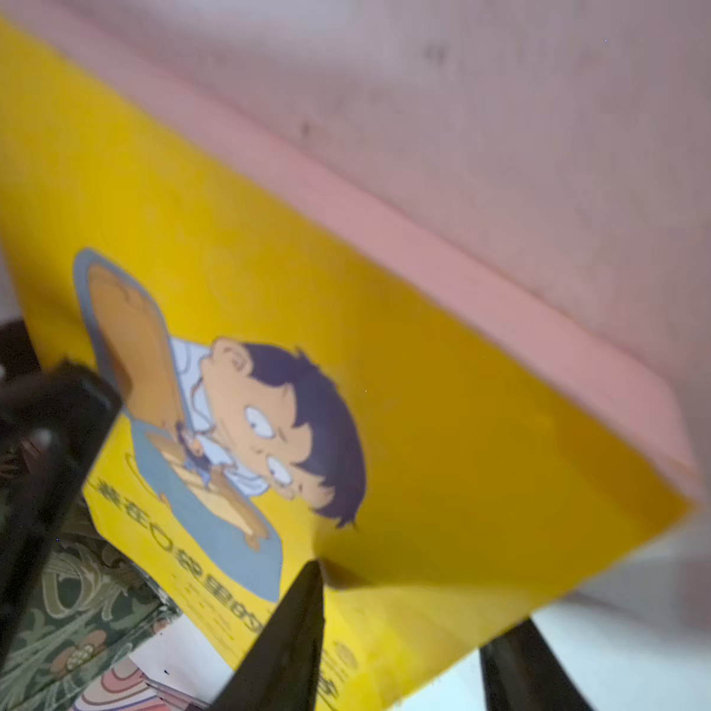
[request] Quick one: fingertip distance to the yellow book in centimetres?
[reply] about 4.6 centimeters
